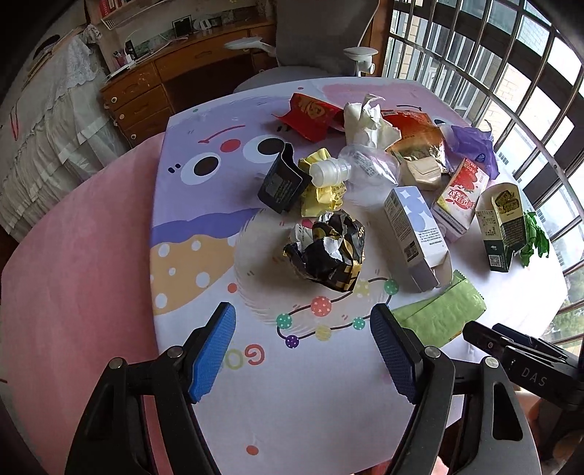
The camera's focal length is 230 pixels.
Comparing the spot at <383, 196> with the spot at <257, 305>, the object at greater depth is the spot at <383, 196>.
The distance from the camera to the spot at <305, 126> is 11.5 in.
Out of the spot at <448, 228> and the spot at <438, 334>, the one further from the camera is the spot at <448, 228>.
The depth of the spot at <415, 251> is 7.5 in.
From the viewpoint of this photo, the spot at <271, 327> is 7.4 in away.
In the real scene, the spot at <415, 251> and the spot at <383, 196> are separated by 3.3 in, point to point.
